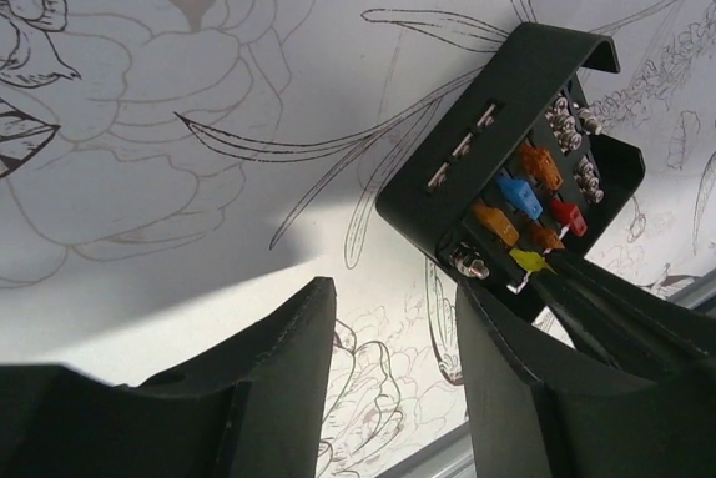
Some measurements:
(1) Is the target, the fuse box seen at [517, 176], left or right of where the fingers are?
Solution: Right
(2) Would lining up on the small orange fuse seen at [539, 164] mean heading right?
Solution: Yes
(3) In the direction the gripper is pointing, how far off is the yellow fuse seen at [530, 261], in cm?
Solution: 2.5 centimetres
